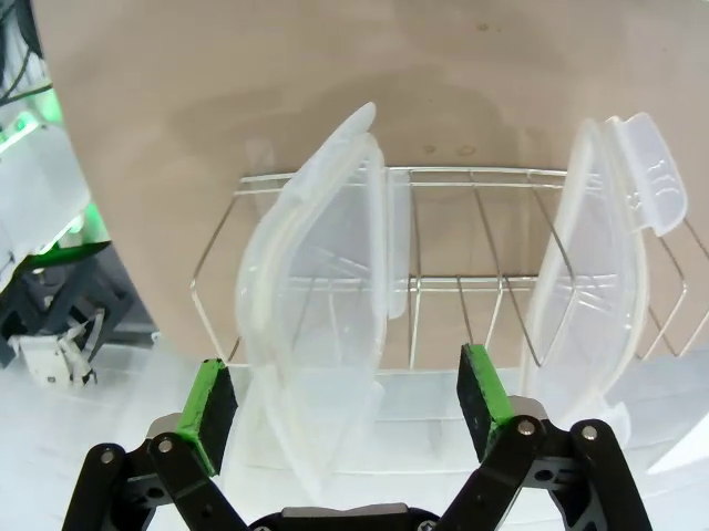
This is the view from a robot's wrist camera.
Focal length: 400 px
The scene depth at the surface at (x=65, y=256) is 0.482 m.
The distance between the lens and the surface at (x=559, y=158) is 0.225 m.
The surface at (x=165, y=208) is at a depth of 0.281 m.
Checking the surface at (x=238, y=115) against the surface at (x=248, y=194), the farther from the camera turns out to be the surface at (x=248, y=194).
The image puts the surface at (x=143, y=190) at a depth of 0.273 m.
